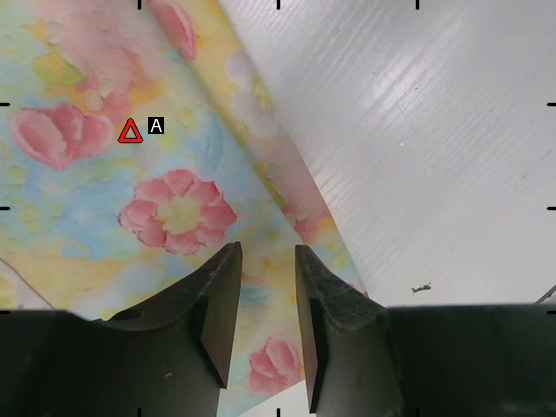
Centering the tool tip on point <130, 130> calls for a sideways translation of 6.2 cm to the left.
